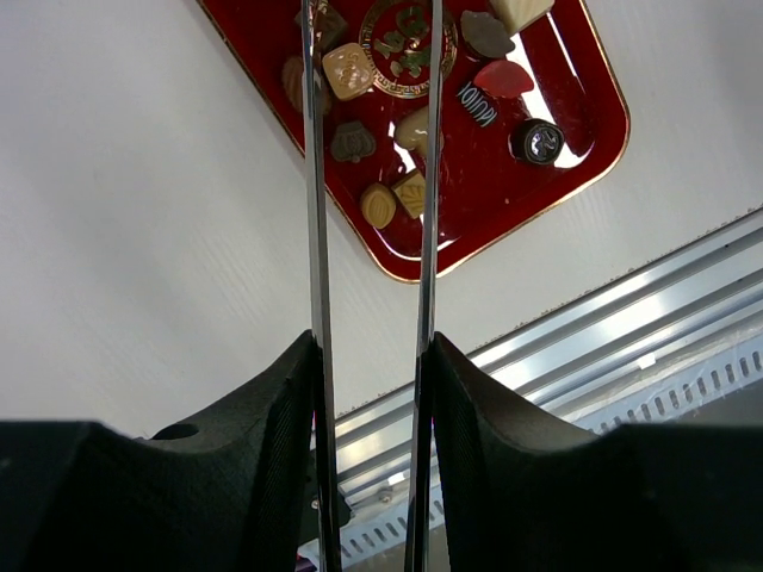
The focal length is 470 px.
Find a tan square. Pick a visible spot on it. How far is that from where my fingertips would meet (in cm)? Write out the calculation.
Where the fingertips would meet: at (372, 346), depth ≈ 14.9 cm
Tan square: at (348, 70), depth ≈ 24.9 cm
Forward = object depth - fingertip depth = 24.9 - 14.9 = 10.0 cm
Right of the fingertips ≈ -1.5 cm
Down from the fingertips ≈ -13.5 cm
Straight-line distance = √(forward² + right² + down²) = √(10.0² + (-1.5)² + (-13.5)²) = 16.9 cm
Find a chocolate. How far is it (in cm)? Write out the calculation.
Position in the image: (485, 35)
Edges: (471, 47), (498, 21)
Size in pixels = √((498 - 471)² + (47 - 21)²) = 37 px
Real size ≈ 2.0 cm
Distance = focal length × real size / size in pixels = 470 × 2.0 / 37 = 25.4 cm
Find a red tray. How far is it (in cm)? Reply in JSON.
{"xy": [494, 193], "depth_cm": 28.9}
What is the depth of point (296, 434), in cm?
9.8
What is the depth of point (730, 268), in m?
0.318
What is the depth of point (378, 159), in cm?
27.6
